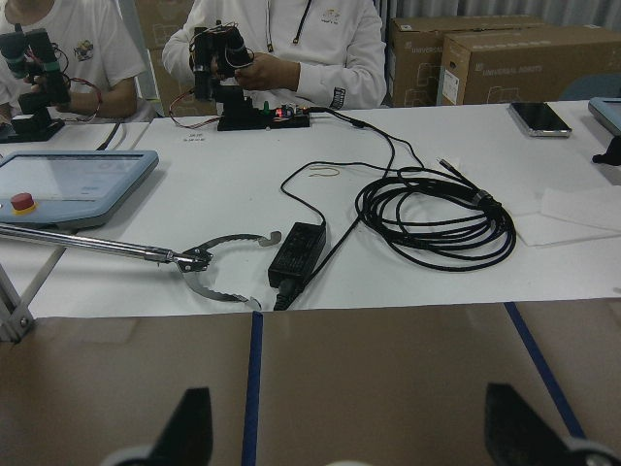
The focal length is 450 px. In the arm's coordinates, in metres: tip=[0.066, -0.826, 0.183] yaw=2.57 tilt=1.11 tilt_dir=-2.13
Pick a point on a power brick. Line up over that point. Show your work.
Power brick: pixel (296, 249)
Spot straight below the gripper: below the image
Error right in the image ≈ -0.039 m
Error up in the image ≈ 0.372 m
Image right, in the arm's axes = (cos(yaw), sin(yaw)) = (cos(2.57), sin(2.57)) = (-0.841, 0.541)
Image up, in the arm's axes = (-sin(yaw), cos(yaw)) = (-0.541, -0.841)
Move = error right × image right + error up × image up = -0.039 × (-0.841, 0.541) + 0.372 × (-0.541, -0.841) = (-0.168, -0.334) m
New position = tip + move = (0.066, -0.826) + (-0.168, -0.334) = (-0.102, -1.160) m
Distance to move = √((-0.168)² + (-0.334)²) = 0.374 m
Lined up already (within 0.02 m)? 0.374 ≥ 0.02, so no
